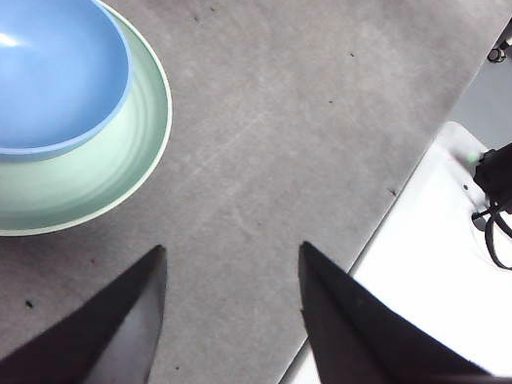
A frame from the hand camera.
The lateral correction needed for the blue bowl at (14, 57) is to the left.
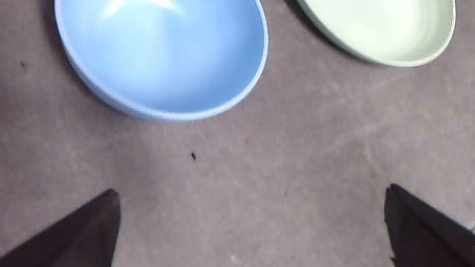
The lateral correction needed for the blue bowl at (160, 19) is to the left.
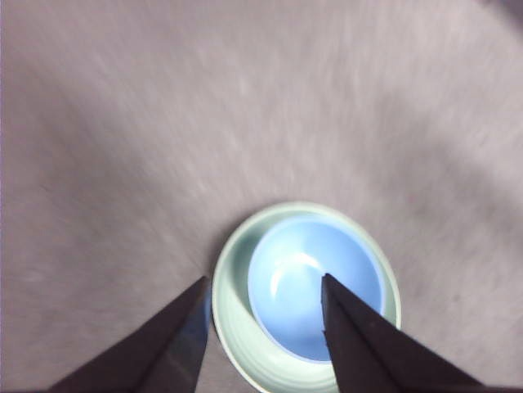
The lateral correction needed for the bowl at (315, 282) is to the right.
